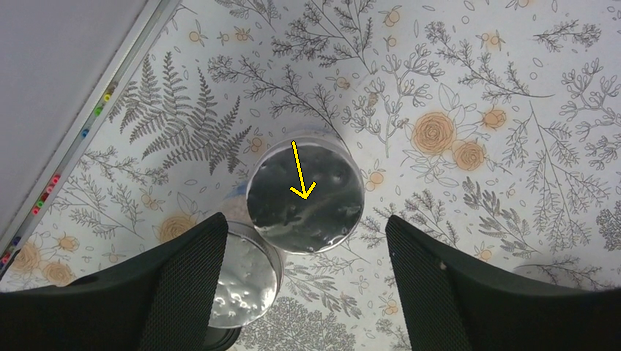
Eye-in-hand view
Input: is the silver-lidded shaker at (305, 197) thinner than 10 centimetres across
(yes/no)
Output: Yes
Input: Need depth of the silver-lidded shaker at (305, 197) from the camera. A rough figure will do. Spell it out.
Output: Fifteen centimetres
